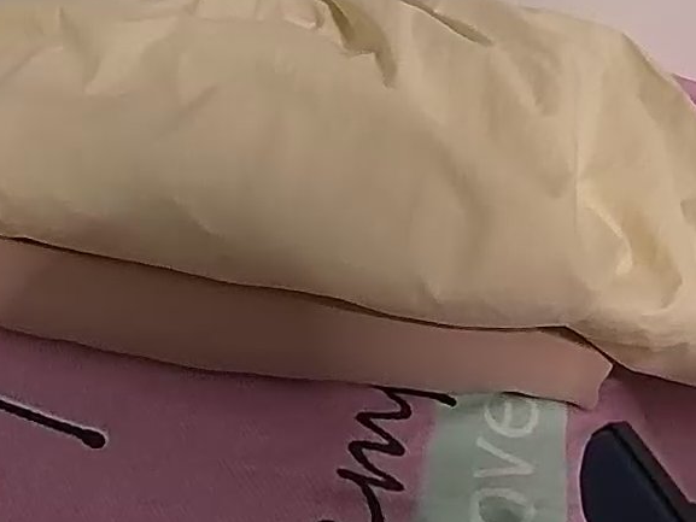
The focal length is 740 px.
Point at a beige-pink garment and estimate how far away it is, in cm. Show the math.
Position in the image: (130, 309)
Endpoints: (199, 368), (214, 280)
Span in pixels = sqrt((214 - 199)**2 + (368 - 280)**2) = 89 px
Physical span ~ 3.0 cm
Distance = focal length * physical span / span in pixels = 740 * 3.0 / 89 = 24.9 cm
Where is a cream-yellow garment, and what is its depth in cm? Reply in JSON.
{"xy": [466, 162], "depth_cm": 22.7}
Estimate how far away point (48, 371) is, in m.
0.23
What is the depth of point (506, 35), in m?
0.29
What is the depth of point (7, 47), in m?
0.29
